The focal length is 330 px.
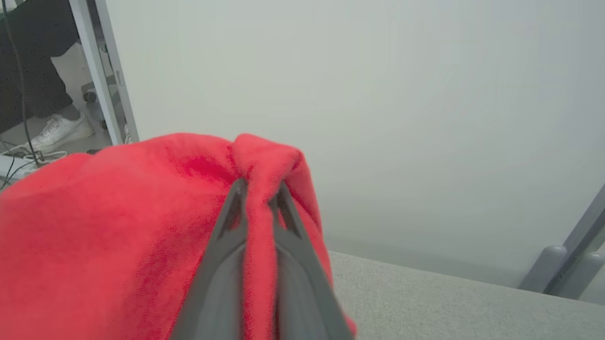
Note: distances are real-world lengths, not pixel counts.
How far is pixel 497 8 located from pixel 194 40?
509mm

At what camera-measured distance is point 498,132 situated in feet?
1.925

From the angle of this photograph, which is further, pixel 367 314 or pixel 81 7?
pixel 81 7

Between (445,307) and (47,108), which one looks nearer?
(445,307)

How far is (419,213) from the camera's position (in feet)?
2.338

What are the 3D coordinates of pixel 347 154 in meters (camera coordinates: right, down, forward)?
(0.089, -0.030, 0.679)

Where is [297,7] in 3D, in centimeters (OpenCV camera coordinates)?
(-0.8, -27.2, 54.6)

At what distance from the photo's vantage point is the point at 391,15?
52.4 centimetres

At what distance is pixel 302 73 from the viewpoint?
608 millimetres

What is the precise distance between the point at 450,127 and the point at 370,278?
31.4cm

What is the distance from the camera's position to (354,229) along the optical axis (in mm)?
780

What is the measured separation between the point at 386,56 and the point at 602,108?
337mm

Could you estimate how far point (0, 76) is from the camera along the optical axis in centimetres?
126.3

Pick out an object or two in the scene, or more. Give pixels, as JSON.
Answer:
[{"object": "red garment", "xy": [109, 255]}]

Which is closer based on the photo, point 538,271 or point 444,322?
point 444,322

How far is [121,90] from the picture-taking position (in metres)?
0.714

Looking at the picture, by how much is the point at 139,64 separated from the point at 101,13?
4.77 inches

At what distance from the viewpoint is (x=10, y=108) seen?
1.339m
